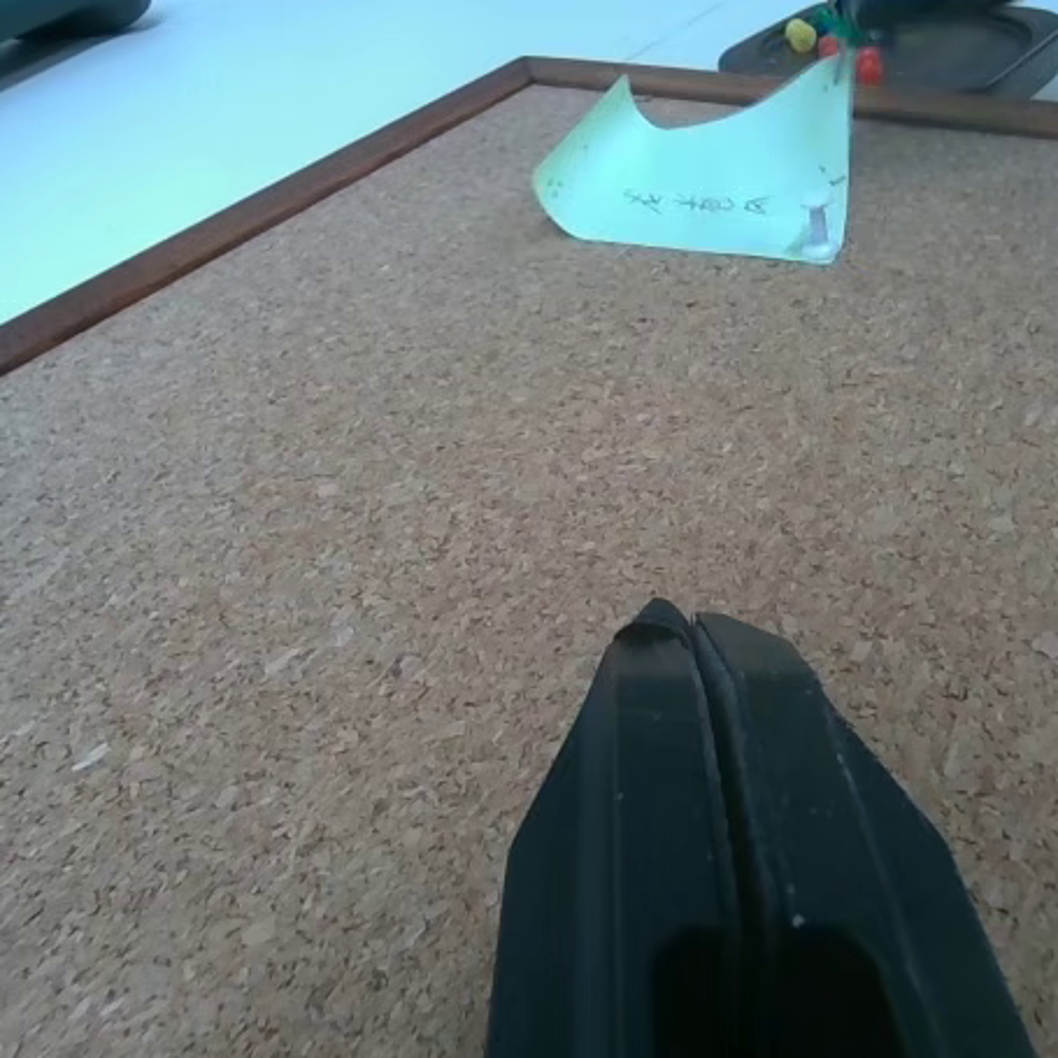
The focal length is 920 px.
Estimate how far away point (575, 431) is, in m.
0.154
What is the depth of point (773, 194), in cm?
20.9
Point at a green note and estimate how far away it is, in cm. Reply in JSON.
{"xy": [745, 184], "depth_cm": 21.4}
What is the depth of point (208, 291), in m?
0.211
